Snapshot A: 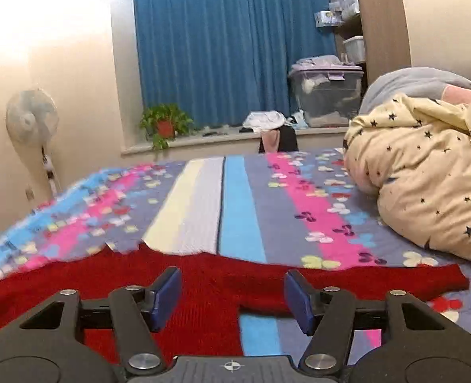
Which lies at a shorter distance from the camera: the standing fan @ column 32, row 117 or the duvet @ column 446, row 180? The duvet.
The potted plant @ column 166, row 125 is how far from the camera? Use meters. 2.22 m.
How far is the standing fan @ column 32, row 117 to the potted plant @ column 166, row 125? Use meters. 1.02 m.
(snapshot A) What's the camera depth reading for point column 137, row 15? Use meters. 2.37 m.
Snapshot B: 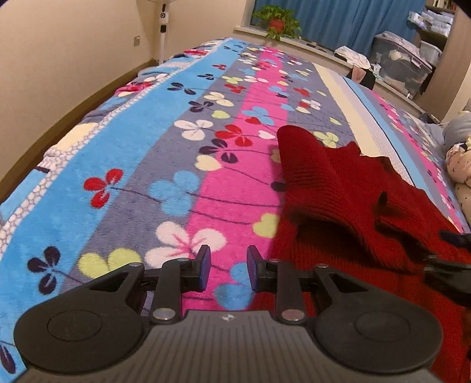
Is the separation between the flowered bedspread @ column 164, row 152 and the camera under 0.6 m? Yes.
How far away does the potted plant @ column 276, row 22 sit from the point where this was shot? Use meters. 1.41 m.
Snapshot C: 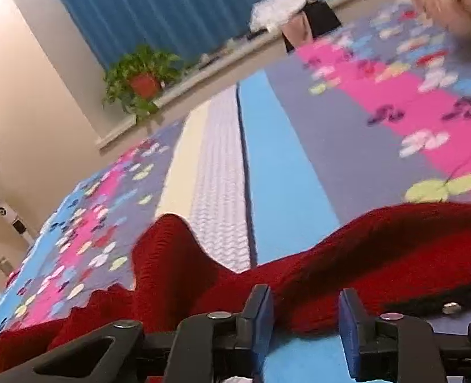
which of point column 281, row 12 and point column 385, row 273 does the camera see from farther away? Point column 281, row 12.
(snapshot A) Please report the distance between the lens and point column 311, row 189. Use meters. 1.01 m.
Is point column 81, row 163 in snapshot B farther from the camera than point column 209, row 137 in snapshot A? No.
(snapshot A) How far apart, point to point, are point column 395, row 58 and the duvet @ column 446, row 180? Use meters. 1.80 m.
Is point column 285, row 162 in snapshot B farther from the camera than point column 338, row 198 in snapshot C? No.
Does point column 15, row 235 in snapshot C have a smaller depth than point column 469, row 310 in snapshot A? No.
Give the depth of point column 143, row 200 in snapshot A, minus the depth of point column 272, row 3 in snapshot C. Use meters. -0.88 m.
